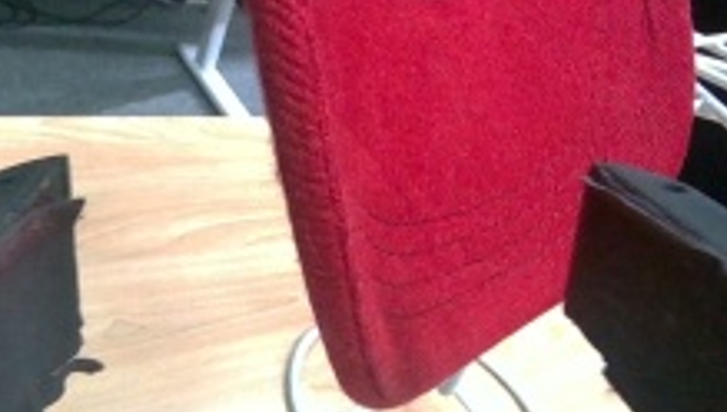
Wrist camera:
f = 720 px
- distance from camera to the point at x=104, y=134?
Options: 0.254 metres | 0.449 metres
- 0.449 metres
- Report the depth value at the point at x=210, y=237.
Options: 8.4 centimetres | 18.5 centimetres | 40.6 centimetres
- 40.6 centimetres
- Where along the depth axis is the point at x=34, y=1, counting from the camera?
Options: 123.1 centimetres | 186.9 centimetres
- 186.9 centimetres
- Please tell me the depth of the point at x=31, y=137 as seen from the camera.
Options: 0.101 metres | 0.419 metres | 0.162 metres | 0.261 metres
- 0.419 metres
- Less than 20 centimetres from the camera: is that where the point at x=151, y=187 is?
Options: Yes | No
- No
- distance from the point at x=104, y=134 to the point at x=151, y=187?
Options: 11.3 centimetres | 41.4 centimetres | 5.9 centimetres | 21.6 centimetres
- 5.9 centimetres
